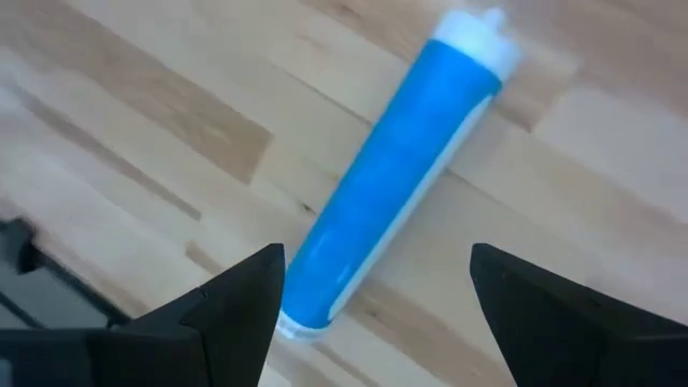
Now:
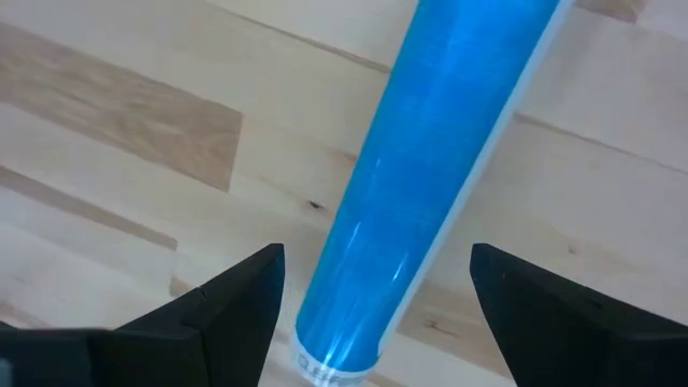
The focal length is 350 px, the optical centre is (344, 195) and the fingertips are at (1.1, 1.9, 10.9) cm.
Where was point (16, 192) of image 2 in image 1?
[81, 148]
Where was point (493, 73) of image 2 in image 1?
[430, 139]
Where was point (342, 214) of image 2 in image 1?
[321, 219]
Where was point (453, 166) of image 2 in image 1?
[396, 197]
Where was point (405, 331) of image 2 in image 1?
[352, 315]
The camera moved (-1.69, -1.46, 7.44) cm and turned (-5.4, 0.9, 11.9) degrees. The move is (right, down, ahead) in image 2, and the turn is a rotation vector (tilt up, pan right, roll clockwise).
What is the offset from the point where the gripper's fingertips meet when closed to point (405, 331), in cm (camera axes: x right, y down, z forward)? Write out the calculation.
Same point in image 1: (352, 315)
Lens distortion: small
With the camera's turn undone = (352, 315) rotated by (5.4, -0.9, -11.9) degrees = (367, 276)
Shift in y = 276 - 331 = -55 px
Pixels from centre = 276 - 195 = 81 px
Depth = (focal length * move down - pixels from centre * move ahead) / shift = (350 * (-1.46) - 81 * 7.44) / (-55) = (-511 - 602.64) / (-55) = -1113.64 / (-55) = 20.2 cm
Right of the camera = (x - centre x) * depth / focal length = (405 - 344) * 20.2 / 350 = 3.5 cm
Down from the camera = (y - centre y) * depth / focal length = (331 - 195) * 20.2 / 350 = 7.8 cm
Offset = (right, down, depth) - fingertips = (3.5, 7.8, 20.2) - (1.1, 1.9, 10.9) = (2.4, 5.9, 9.3) cm
Between the fingers? no
